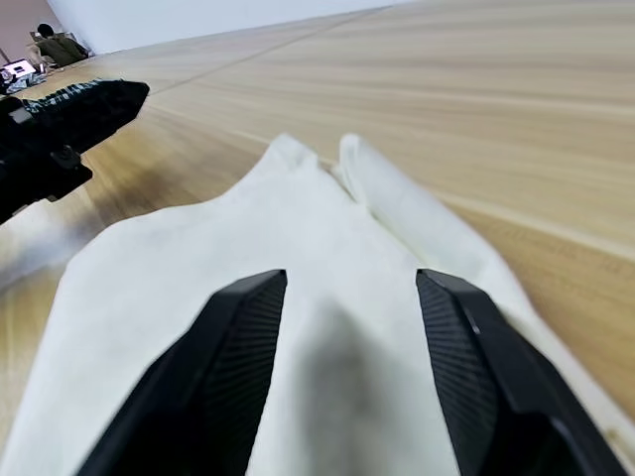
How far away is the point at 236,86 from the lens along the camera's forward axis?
42.2 centimetres

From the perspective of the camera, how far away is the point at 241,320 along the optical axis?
0.228 feet

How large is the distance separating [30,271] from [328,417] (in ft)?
0.830

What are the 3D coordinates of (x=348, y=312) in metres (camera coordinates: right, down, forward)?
(0.011, 0.026, 0.134)

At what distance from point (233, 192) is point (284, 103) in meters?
0.170

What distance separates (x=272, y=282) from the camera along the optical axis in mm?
90

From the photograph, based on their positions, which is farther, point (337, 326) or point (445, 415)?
point (337, 326)

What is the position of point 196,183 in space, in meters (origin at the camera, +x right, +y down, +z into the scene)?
(-0.107, -0.060, 0.254)

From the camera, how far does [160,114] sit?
0.421m

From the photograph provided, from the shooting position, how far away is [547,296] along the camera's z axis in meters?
0.118

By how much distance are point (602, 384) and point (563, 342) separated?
16mm

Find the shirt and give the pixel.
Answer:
(298,228)

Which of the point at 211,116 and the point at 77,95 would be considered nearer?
the point at 77,95

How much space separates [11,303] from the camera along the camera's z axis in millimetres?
203

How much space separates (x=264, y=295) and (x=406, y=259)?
81 millimetres

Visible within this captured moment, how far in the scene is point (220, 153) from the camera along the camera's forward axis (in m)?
0.284

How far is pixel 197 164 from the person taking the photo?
0.915 feet

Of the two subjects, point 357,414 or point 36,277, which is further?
point 36,277
